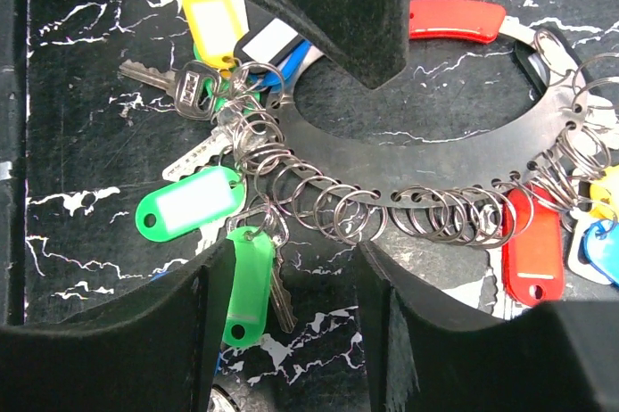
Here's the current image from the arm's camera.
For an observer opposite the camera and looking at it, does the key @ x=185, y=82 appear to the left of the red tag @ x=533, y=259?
no

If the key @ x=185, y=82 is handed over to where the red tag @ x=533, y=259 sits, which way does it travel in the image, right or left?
right

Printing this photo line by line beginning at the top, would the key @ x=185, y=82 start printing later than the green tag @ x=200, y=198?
no

